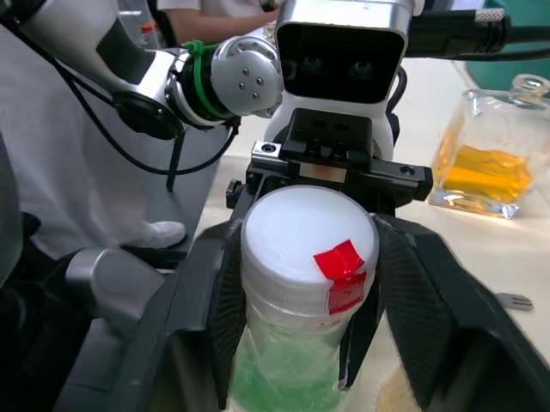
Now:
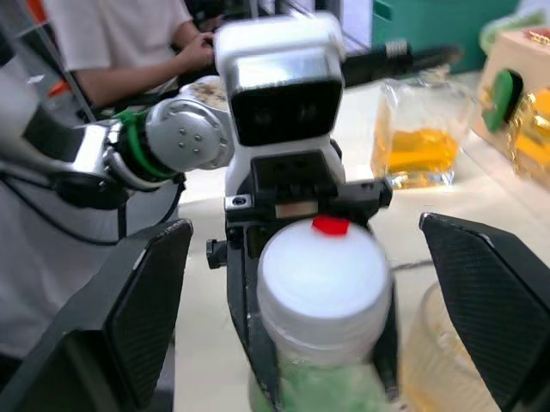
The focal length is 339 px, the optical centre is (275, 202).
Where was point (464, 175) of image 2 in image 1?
[529, 213]
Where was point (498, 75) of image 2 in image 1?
out of view
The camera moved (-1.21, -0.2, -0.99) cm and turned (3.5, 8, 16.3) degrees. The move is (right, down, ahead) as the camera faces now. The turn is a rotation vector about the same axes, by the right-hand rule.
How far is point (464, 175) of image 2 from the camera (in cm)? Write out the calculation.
Match in image 1: (529, 213)
Lens distortion: small
Without the rotation = (529, 213) rotated by (-3.5, -8, -16.3) degrees = (458, 172)
Parallax in x = 458 - 464 = -6 px, too small to triangulate
Depth ~ 41.5 cm
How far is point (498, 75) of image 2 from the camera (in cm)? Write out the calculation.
Match in image 1: out of view, so can't triangulate
Depth ~ 41.8 cm
